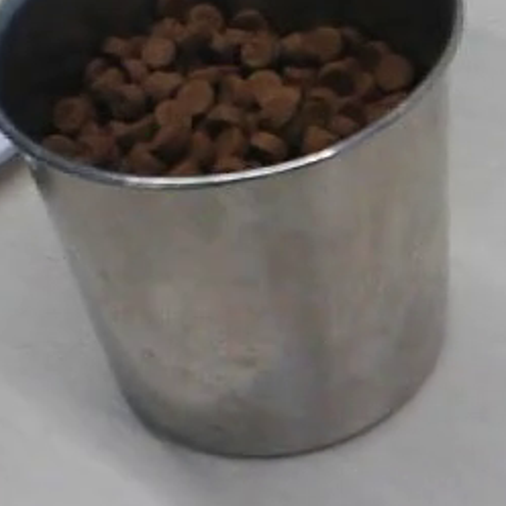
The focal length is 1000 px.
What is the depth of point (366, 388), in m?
0.190
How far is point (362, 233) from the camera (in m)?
0.161
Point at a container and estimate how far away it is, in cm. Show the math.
Position in the image: (266, 305)
Endpoints: (28, 164), (446, 185)
Span in pixels = √((446 - 28)² + (185 - 164)²) = 419 px
Physical span ≈ 7.1 cm
Distance from the camera = focal length · physical span / span in pixels = 1000 · 7.1 / 419 = 16.9 cm
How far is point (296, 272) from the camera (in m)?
0.160
